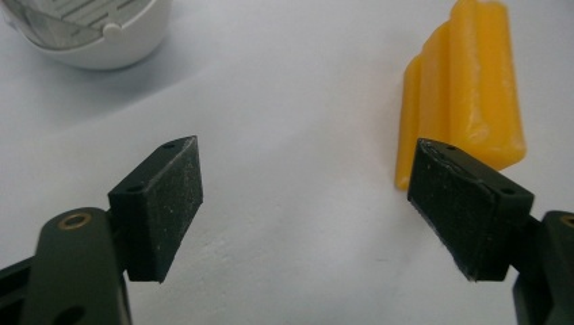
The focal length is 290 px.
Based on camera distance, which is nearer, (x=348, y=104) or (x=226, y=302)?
(x=226, y=302)

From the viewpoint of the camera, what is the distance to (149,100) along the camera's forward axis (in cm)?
19.3

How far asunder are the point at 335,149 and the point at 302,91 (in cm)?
5.0

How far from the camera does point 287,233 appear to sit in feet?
0.555

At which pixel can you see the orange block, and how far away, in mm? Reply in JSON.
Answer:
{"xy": [466, 88], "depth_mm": 146}

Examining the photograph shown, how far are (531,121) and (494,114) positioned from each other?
0.442 ft

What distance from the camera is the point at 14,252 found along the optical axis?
147 millimetres

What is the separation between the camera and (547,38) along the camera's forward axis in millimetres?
275

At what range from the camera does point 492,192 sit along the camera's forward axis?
7.1 centimetres

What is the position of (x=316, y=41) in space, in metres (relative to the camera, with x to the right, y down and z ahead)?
(0.023, -0.097, 0.233)

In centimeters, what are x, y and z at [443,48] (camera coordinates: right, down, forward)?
(9.6, -7.1, 18.0)

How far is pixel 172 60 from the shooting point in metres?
0.208

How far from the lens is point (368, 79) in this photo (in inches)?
8.88

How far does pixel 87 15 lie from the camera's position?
6.88 inches

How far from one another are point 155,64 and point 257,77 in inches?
2.85

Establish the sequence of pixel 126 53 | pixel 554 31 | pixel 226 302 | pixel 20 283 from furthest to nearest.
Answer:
pixel 554 31, pixel 126 53, pixel 226 302, pixel 20 283

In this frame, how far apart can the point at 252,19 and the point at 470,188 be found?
0.212 m

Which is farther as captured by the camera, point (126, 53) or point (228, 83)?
point (228, 83)

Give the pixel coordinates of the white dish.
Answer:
(95,30)
